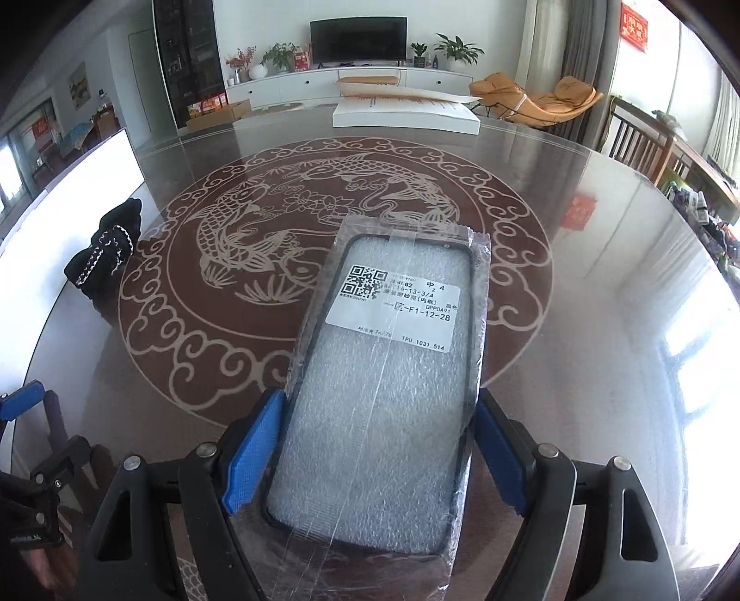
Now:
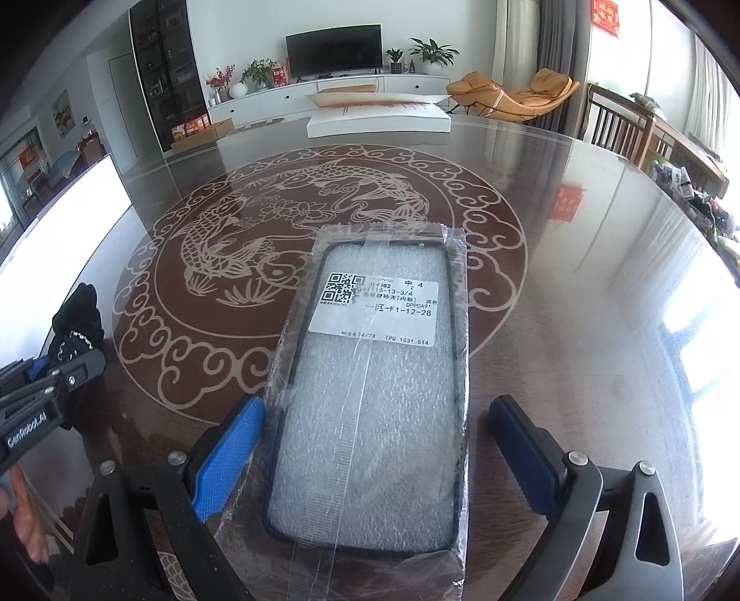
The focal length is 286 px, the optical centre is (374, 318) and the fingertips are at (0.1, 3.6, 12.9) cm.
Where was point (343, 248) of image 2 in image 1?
[368, 241]
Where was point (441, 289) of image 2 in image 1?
[462, 295]
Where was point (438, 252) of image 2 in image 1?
[462, 255]
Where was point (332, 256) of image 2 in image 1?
[355, 248]
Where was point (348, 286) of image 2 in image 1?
[369, 281]
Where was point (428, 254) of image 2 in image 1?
[453, 257]
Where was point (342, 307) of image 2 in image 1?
[361, 302]
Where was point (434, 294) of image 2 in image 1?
[455, 299]
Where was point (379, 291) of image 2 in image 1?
[401, 289]
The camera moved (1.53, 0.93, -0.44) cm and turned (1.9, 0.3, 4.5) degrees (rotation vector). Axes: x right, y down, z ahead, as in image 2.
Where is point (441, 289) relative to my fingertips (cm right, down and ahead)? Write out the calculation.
Match in image 1: (462, 295)
Lens distortion: too large to triangulate
Depth ≈ 14.2 cm
Right of the camera = (x − centre x) × depth / focal length = (441 − 374) × 14.2 / 286 = 3.3 cm
Down from the camera = (y − centre y) × depth / focal length = (289 − 318) × 14.2 / 286 = -1.4 cm
From the fingertips = (right, down, depth) − fingertips = (3.3, -1.4, 14.2) − (0.1, 3.6, 12.9) = (3.2, -5.0, 1.3) cm
Is that point where the fingertips would close? no
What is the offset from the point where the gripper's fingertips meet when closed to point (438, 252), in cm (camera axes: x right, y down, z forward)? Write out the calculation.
Match in image 1: (462, 255)
Lens distortion: too large to triangulate
Depth ≈ 15.6 cm
Right of the camera = (x − centre x) × depth / focal length = (438 − 374) × 15.6 / 286 = 3.5 cm
Down from the camera = (y − centre y) × depth / focal length = (252 − 318) × 15.6 / 286 = -3.6 cm
From the fingertips = (right, down, depth) − fingertips = (3.5, -3.6, 15.6) − (0.1, 3.6, 12.9) = (3.4, -7.2, 2.7) cm
Is that point where the fingertips would close? no
